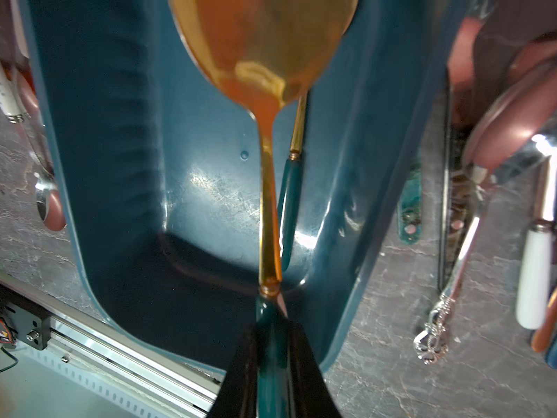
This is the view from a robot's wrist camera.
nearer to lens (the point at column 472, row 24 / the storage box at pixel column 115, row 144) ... The point at column 472, row 24
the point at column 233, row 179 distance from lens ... 172 millimetres
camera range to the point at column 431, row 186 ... 156 millimetres
